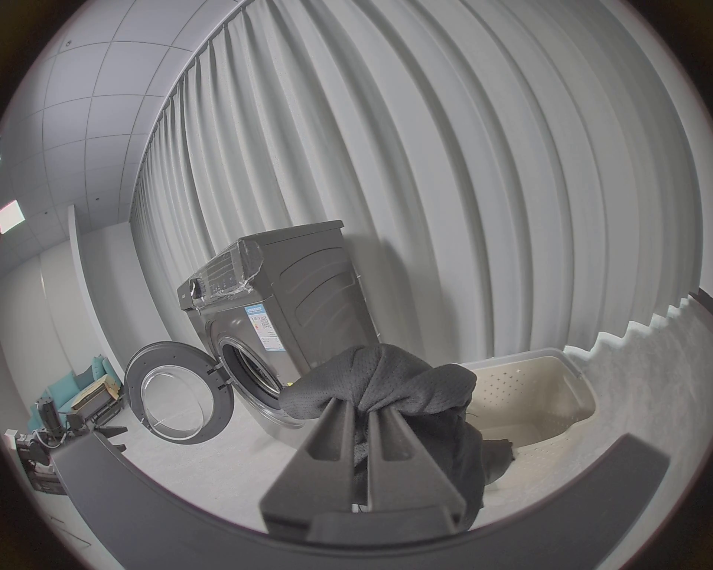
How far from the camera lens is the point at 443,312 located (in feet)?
2.704

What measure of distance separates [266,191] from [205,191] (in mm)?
623

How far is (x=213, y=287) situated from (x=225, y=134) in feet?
3.695

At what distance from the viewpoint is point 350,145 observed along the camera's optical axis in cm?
70.1

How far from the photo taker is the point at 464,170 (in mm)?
580

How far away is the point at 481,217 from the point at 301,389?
2.603 feet

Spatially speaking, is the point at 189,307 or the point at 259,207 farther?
the point at 259,207

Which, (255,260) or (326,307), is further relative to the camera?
(326,307)

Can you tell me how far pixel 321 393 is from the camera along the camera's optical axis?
85 millimetres

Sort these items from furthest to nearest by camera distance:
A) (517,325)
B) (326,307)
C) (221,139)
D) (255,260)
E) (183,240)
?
(183,240)
(221,139)
(517,325)
(326,307)
(255,260)

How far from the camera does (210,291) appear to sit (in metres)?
0.415

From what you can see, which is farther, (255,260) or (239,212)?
(239,212)

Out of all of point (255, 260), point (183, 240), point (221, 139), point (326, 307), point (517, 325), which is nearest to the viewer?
point (255, 260)

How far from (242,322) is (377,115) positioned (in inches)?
33.57

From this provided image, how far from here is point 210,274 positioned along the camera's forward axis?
0.404 meters

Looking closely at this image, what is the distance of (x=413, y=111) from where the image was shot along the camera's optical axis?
535mm

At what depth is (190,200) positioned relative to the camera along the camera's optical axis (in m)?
1.099

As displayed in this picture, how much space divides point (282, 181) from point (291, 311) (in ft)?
2.405

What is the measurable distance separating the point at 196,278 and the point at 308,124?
73.8cm

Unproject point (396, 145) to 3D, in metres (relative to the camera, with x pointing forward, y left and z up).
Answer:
(0.649, -0.153, 0.546)

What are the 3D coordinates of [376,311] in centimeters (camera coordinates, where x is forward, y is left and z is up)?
(85.8, -8.5, -11.9)

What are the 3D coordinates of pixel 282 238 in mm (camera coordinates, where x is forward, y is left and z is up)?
(412, 169, 105)

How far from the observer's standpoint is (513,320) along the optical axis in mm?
653
